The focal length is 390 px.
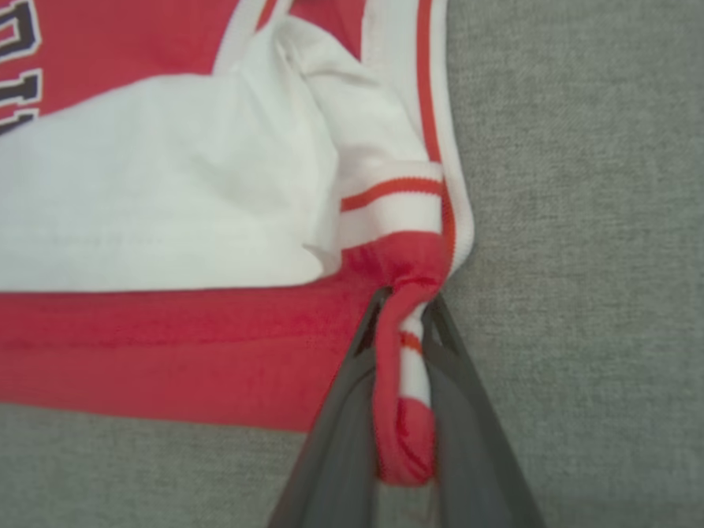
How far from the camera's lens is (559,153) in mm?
92

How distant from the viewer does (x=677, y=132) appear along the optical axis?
0.280 feet

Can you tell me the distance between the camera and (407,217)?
3.27 inches

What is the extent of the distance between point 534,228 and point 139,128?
0.103 m

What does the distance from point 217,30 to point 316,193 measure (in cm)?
6.6

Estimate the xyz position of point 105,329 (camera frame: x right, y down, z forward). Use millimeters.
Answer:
(-71, 19, 117)

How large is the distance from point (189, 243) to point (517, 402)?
88 mm

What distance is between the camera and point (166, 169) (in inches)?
3.91

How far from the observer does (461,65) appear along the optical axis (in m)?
0.101

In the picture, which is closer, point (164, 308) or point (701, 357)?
point (701, 357)

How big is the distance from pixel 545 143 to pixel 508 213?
2.0 centimetres

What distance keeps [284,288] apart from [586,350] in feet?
0.244

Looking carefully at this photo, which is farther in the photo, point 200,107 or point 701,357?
point 200,107

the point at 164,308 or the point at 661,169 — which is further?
the point at 164,308

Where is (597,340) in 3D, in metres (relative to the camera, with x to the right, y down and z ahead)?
(0.057, 0.018, 0.085)

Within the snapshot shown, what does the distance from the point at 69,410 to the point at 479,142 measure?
5.57 inches

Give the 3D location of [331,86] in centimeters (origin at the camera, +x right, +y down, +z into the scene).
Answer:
(-0.5, -4.3, 9.4)

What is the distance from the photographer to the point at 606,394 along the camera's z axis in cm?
8.3

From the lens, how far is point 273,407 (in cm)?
10.4

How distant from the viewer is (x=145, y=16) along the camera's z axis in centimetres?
12.7

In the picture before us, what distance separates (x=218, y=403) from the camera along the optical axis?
109mm
